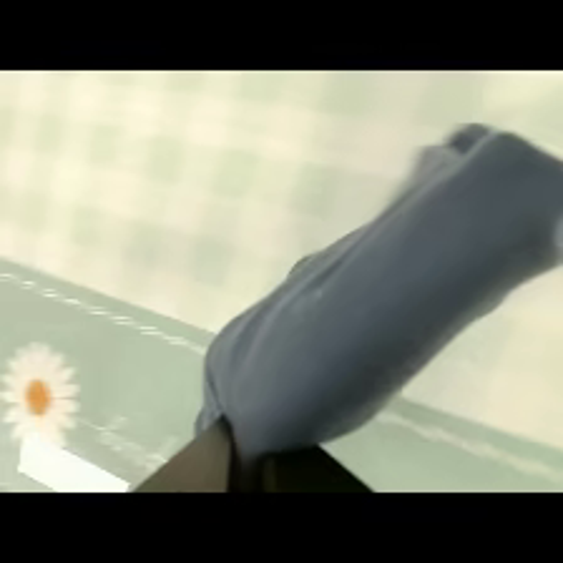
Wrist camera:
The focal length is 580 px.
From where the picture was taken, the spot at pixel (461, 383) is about 16.5 inches away.
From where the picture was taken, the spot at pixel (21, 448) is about 26.3 inches away.
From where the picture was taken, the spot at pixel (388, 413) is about 17.7 inches away.
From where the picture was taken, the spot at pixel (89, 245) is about 23.3 inches away.
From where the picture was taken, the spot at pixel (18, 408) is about 26.1 inches away.
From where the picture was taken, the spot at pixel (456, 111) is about 16.0 inches away.
